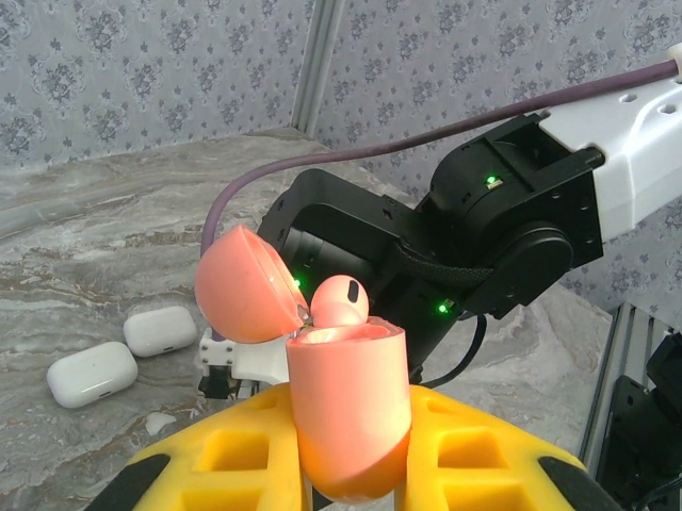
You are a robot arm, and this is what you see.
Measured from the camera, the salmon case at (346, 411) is six centimetres away.
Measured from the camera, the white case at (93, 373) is thirty-two centimetres away.
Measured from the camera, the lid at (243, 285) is seven centimetres away.
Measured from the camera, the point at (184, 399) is thirty-five centimetres away.
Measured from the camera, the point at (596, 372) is fifty-three centimetres away.
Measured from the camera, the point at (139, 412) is thirty-three centimetres away.
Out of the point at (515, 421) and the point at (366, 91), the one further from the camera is the point at (366, 91).
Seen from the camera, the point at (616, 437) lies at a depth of forty-four centimetres.
